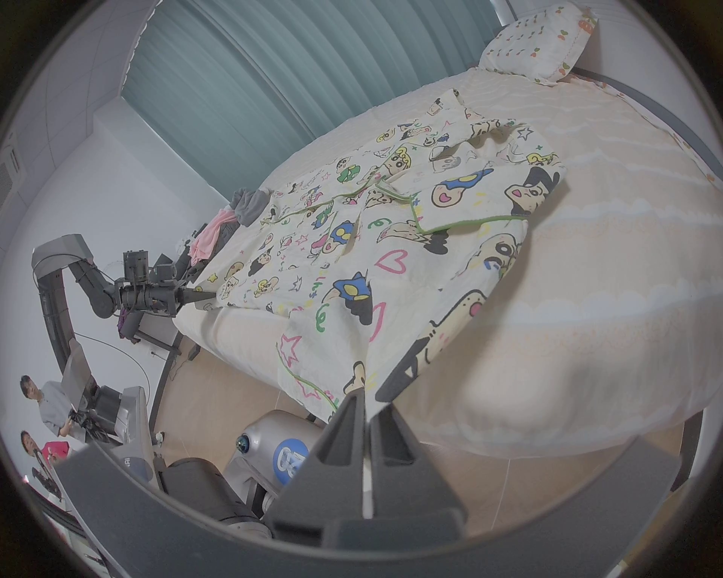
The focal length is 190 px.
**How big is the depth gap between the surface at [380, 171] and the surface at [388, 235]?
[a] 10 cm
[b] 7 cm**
[a]

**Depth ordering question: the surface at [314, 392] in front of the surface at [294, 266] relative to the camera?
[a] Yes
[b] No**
[a]

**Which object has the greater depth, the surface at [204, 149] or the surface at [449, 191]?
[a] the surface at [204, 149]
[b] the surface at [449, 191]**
[a]

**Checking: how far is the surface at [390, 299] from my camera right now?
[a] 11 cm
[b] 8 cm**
[a]

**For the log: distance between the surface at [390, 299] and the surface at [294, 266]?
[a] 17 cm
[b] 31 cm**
[a]

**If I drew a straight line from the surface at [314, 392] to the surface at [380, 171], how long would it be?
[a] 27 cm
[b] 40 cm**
[a]

